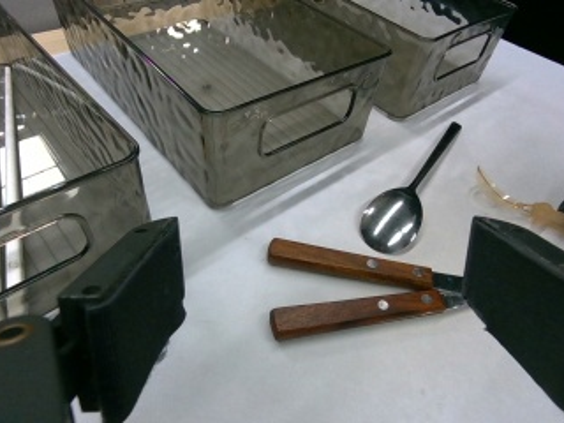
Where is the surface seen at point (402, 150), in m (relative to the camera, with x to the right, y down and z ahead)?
(0.101, -0.051, 0.317)

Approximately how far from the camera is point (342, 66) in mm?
307

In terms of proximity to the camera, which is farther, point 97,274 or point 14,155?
point 14,155

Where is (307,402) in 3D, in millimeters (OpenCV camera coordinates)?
(12, 91, 181)

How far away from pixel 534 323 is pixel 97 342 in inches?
3.17

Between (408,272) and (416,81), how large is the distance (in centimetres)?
17.6

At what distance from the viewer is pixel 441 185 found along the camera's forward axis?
0.959ft

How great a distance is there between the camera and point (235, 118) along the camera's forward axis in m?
0.207

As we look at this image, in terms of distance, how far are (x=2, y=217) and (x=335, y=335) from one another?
16.0 centimetres

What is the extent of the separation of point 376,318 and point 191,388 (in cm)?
10.0

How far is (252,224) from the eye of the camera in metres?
0.251

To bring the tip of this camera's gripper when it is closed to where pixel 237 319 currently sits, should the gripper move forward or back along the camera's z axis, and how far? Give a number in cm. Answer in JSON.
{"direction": "forward", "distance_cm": 9.3}

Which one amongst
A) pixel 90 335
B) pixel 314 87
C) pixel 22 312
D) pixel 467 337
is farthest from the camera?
pixel 314 87

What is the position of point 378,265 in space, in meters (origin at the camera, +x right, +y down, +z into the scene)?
(0.057, 0.032, 0.224)

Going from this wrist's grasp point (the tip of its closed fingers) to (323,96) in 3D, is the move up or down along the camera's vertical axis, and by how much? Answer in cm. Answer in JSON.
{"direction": "up", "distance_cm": 8.2}

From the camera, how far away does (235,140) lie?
21.9 cm

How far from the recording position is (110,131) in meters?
0.194

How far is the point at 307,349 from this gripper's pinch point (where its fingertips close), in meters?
0.107

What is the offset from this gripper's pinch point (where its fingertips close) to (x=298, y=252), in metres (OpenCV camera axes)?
(-0.003, 0.017, 0.113)

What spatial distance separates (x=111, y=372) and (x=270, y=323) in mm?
141

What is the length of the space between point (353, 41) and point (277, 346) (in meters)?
0.226

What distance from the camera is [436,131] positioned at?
341 millimetres

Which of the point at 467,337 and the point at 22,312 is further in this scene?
the point at 467,337

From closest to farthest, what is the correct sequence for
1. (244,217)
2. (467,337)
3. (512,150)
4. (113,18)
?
1. (467,337)
2. (244,217)
3. (512,150)
4. (113,18)

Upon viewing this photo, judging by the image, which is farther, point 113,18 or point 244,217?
point 113,18

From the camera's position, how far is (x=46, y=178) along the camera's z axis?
257mm

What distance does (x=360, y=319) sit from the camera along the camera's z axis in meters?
0.202
